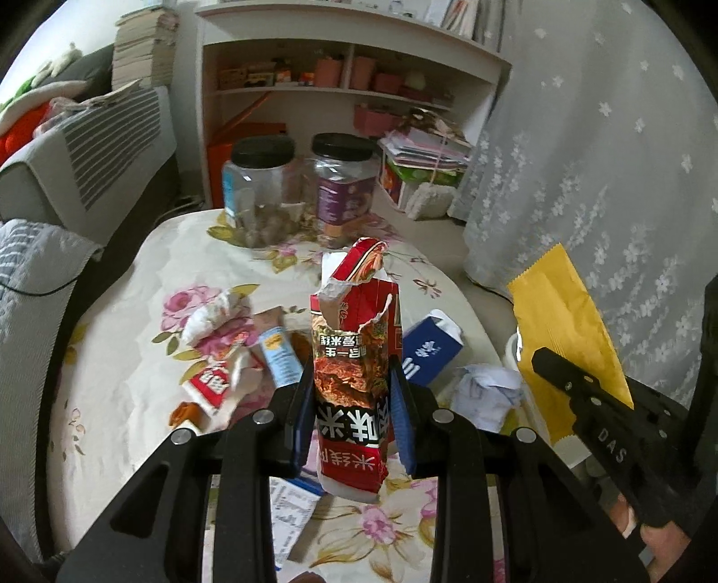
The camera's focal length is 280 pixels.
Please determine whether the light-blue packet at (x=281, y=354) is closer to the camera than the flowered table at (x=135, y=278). yes
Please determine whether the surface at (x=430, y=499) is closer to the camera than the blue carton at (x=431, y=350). yes
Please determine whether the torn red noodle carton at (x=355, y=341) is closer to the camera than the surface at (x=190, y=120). yes
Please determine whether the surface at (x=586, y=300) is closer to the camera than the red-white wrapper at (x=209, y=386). yes
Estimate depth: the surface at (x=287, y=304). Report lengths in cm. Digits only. 34.9
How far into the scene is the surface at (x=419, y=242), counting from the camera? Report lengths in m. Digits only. 0.950
